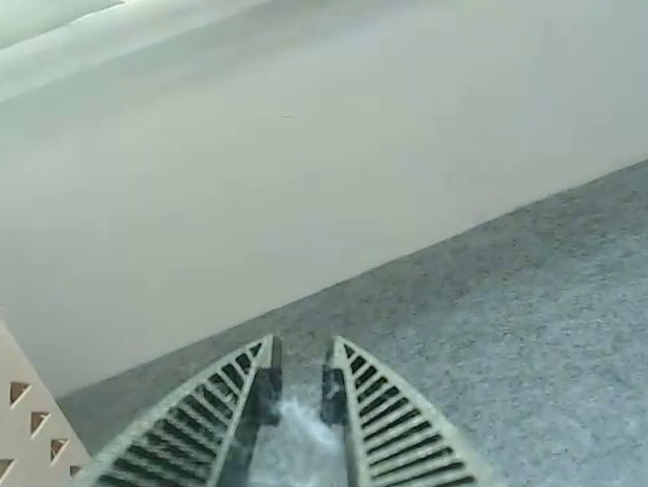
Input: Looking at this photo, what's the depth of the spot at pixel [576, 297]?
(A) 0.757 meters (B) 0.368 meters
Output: B
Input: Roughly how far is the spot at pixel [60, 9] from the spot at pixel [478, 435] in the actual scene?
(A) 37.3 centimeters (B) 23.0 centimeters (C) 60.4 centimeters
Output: A
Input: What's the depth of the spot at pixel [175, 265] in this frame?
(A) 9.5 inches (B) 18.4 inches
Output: B
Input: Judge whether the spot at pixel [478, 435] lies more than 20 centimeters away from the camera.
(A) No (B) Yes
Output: B
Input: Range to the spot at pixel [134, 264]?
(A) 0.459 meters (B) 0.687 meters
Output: A
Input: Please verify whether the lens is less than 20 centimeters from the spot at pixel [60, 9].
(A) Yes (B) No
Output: B
